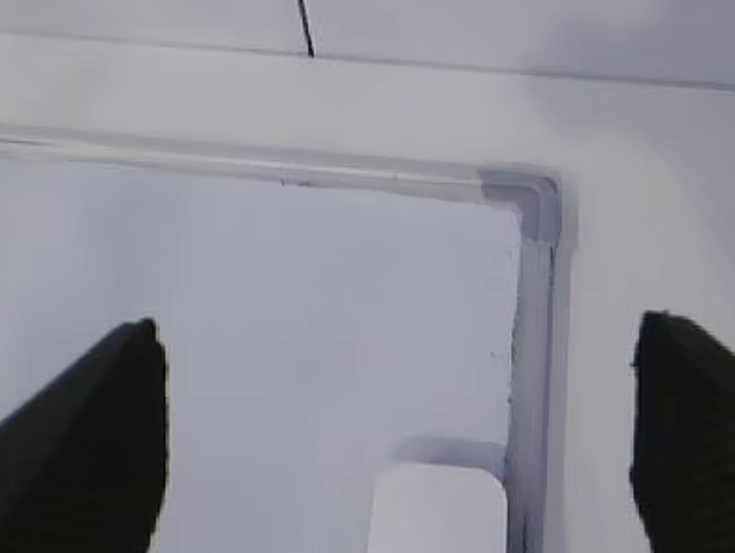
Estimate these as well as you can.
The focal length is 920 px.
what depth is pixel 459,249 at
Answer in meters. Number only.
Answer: 0.522
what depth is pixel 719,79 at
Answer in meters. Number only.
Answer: 0.561
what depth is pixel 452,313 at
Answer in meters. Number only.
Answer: 0.506
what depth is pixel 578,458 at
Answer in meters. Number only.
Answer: 0.472
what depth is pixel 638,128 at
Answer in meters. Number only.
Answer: 0.557
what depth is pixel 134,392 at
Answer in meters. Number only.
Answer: 0.109
